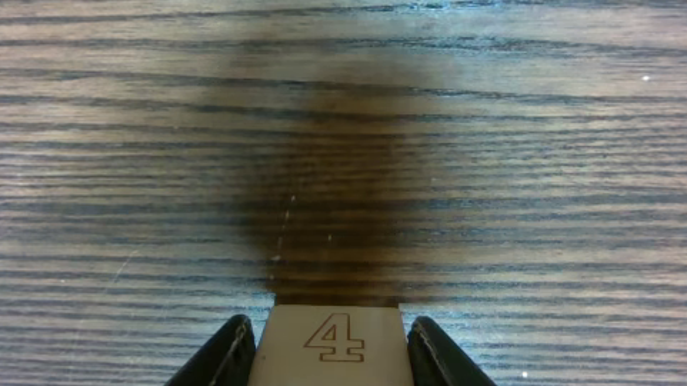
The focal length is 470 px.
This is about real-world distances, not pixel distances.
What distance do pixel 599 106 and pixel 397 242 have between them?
0.170 ft

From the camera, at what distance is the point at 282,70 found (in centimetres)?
9.8

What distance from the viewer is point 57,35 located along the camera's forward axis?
0.097 metres

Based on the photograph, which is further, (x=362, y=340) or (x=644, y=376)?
(x=644, y=376)

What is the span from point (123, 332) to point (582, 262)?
0.111 meters

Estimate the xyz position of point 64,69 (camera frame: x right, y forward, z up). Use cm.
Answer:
(-6.2, 9.9, 2.7)

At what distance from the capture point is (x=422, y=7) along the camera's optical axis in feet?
0.308

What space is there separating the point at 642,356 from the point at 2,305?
0.156 meters

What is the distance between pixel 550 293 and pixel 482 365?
0.024 m

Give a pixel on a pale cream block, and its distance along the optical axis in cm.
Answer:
[332,348], 9.0 cm

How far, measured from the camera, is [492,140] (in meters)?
0.100

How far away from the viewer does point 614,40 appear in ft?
0.311

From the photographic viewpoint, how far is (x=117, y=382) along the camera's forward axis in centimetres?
11.8

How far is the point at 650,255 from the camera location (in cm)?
10.6

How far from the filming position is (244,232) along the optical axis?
107 mm

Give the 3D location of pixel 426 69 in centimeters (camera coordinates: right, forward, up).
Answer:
(1.7, 9.7, 2.6)
